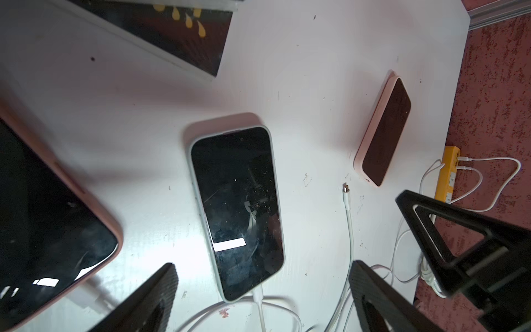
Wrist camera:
<question>I need the distance between the fingertips and the pale pink silicone case at pixel (54,163). [centimetres]</question>
<answer>12.5</answer>
